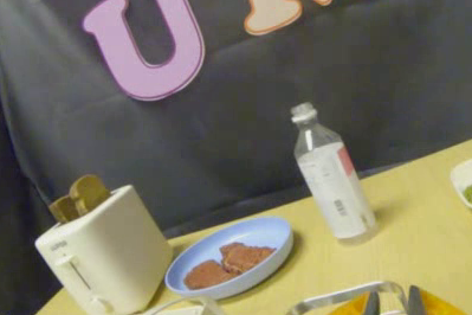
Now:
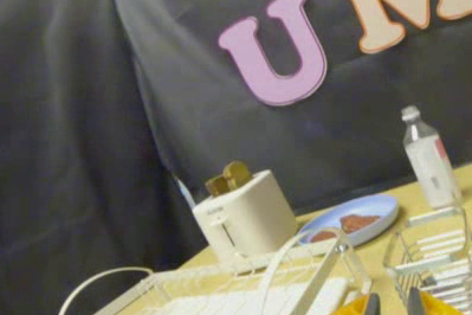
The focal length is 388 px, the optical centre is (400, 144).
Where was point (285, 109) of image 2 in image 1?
[156, 105]
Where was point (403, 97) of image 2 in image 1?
[297, 89]
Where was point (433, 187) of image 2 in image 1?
[337, 213]
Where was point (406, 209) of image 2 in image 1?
[304, 237]
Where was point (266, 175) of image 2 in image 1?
[126, 192]
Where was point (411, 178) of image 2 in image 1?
[308, 194]
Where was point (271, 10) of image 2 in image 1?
out of view
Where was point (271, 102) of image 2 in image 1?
[140, 96]
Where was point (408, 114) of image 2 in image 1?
[301, 114]
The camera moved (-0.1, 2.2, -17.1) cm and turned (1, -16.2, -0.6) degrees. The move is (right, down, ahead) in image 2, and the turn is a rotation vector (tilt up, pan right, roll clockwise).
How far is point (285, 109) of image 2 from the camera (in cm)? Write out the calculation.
Match in image 1: (156, 105)
Lens distortion: too large to triangulate
Depth by eye ≈ 101.2 cm
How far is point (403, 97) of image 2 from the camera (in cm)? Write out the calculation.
Match in image 1: (297, 89)
Lens distortion: too large to triangulate
Depth by eye ≈ 94.0 cm
